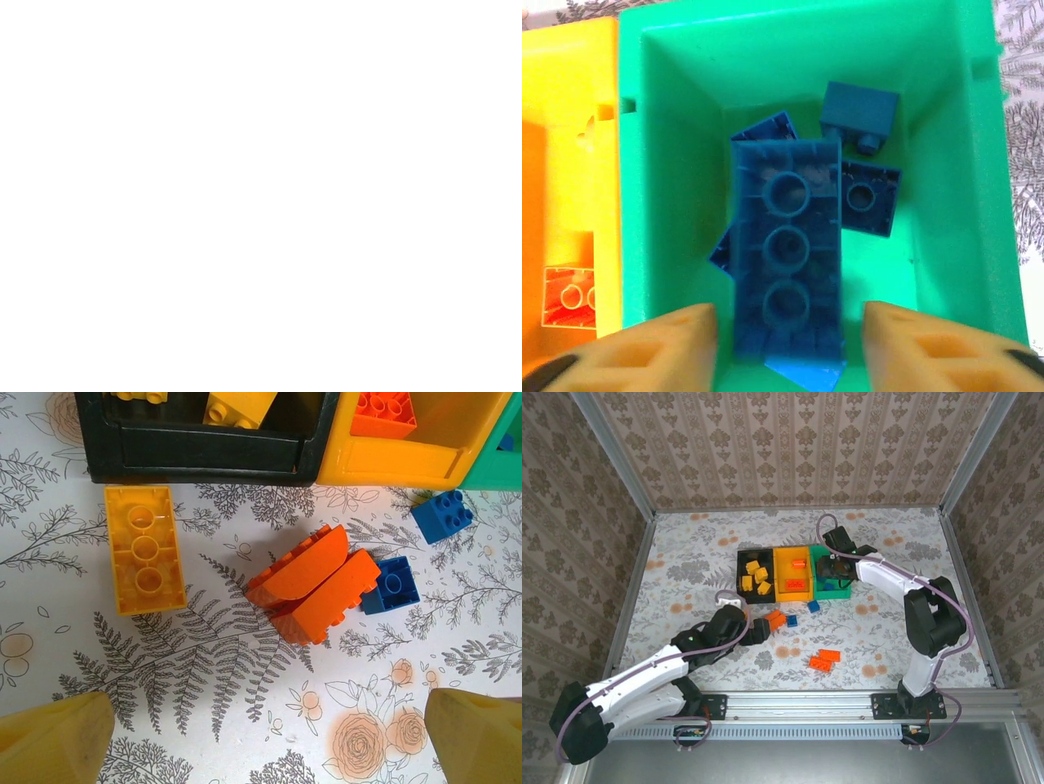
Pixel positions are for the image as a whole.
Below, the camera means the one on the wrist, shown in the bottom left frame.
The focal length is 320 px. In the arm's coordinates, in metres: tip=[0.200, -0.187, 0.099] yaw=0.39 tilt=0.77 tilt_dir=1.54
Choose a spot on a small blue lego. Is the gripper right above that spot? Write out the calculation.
Small blue lego: pixel (391, 585)
Spot straight below the gripper: (209, 687)
Error right in the image ~ 0.114 m
Error up in the image ~ 0.061 m
Image right, in the arm's axes = (cos(yaw), sin(yaw)) = (cos(0.39), sin(0.39)) = (0.925, 0.380)
Image up, in the arm's axes = (-sin(yaw), cos(yaw)) = (-0.380, 0.925)
Move = error right * image right + error up * image up = 0.114 * (0.925, 0.380) + 0.061 * (-0.380, 0.925) = (0.082, 0.100) m
Target = tip + move = (0.200, -0.187) + (0.082, 0.100) = (0.282, -0.087) m
Distance to move = sqrt(0.082**2 + 0.100**2) = 0.129 m
Lined up (within 0.02 m)? 0.129 >= 0.02, so no
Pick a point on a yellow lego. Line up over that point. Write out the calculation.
Yellow lego: pixel (145, 549)
Spot straight below the gripper: (209, 687)
Error right in the image ~ -0.038 m
Error up in the image ~ 0.068 m
Image right, in the arm's axes = (cos(yaw), sin(yaw)) = (cos(0.39), sin(0.39)) = (0.925, 0.380)
Image up, in the arm's axes = (-sin(yaw), cos(yaw)) = (-0.380, 0.925)
Move = error right * image right + error up * image up = -0.038 * (0.925, 0.380) + 0.068 * (-0.380, 0.925) = (-0.061, 0.048) m
Target = tip + move = (0.200, -0.187) + (-0.061, 0.048) = (0.139, -0.139) m
Distance to move = sqrt((-0.061)**2 + 0.048**2) = 0.078 m
Lined up before the move (within 0.02 m)? 0.078 >= 0.02, so no
